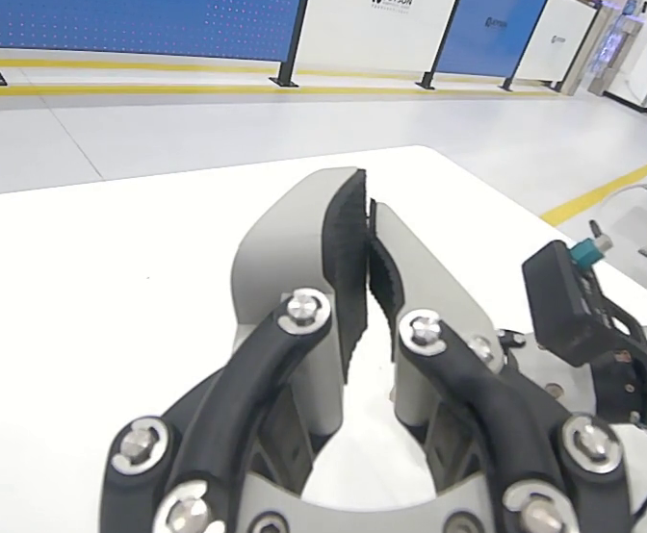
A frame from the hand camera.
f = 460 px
- Estimate the real-world distance between the surface at column 93, row 266 and the surface at column 384, row 375.
- 254 mm.
- Estimate the real-world distance between the surface at column 173, row 361 and the surface at column 131, row 241.
- 141 mm.
- Estimate the real-world distance between the surface at column 465, row 134 and the surface at column 584, row 141.
- 1375 mm.
- From this vantage point, how far off is the surface at column 93, row 266?
- 400 mm.
